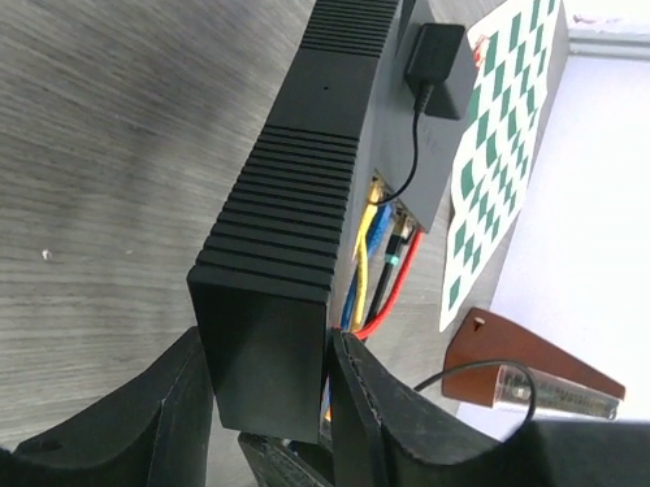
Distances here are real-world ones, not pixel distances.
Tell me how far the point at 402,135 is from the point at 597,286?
642 millimetres

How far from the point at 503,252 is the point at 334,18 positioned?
746 millimetres

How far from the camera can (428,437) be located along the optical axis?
0.074 m

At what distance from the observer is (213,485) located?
306 mm

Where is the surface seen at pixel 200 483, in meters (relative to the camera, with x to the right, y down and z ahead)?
(-0.028, 0.055, 0.123)

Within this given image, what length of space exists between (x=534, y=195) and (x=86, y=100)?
0.841 meters

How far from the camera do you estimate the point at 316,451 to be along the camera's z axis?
0.636ft

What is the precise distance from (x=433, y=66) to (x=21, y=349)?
252mm

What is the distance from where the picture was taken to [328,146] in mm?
136

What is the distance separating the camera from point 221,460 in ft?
1.006

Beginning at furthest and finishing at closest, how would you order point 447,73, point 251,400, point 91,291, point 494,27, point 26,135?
point 494,27
point 447,73
point 91,291
point 26,135
point 251,400

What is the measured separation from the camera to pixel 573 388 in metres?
0.678

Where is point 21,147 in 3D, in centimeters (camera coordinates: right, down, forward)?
(-9.1, -2.9, 16.1)

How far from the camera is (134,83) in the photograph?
193 millimetres

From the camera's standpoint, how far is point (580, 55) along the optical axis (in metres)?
0.908

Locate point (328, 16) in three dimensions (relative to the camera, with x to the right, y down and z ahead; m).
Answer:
(0.001, -0.069, 0.174)

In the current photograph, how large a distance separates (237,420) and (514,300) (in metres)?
0.829

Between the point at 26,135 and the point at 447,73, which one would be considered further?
the point at 447,73

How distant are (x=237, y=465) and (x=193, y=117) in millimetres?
209

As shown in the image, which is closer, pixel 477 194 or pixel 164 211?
pixel 164 211

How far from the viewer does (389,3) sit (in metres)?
0.181

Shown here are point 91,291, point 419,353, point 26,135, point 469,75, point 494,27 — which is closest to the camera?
point 26,135

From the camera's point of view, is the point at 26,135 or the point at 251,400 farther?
the point at 26,135
